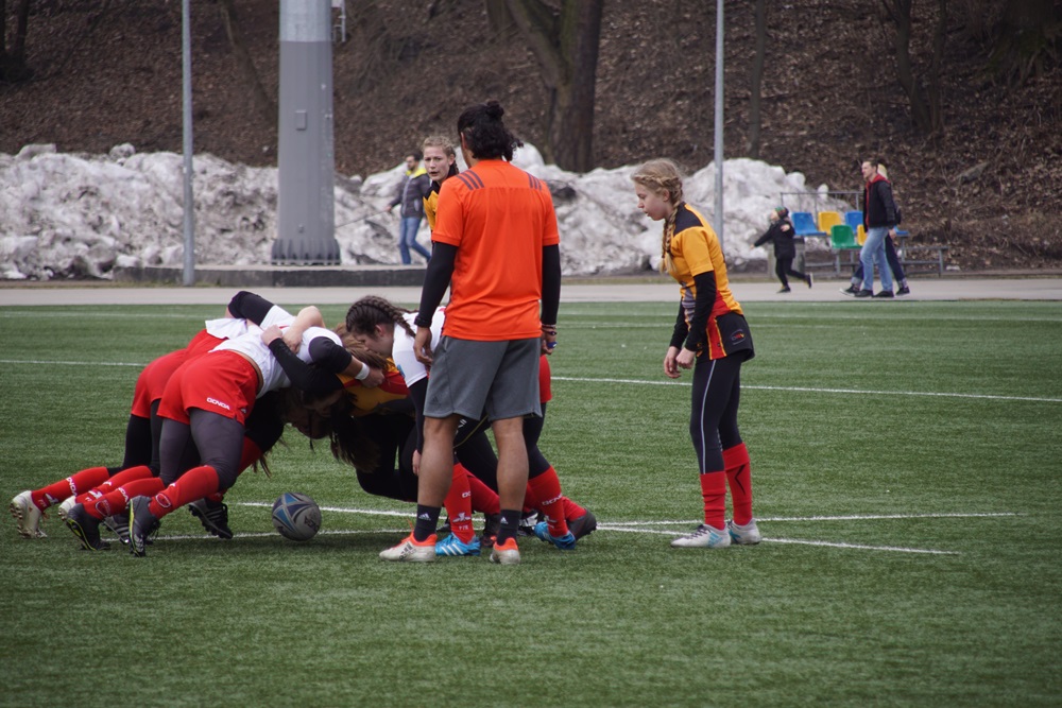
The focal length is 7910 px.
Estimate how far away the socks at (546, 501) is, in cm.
3150.0
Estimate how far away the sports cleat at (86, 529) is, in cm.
3130.0
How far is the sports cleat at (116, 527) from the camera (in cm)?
3180.0
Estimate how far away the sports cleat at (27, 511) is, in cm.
3290.0
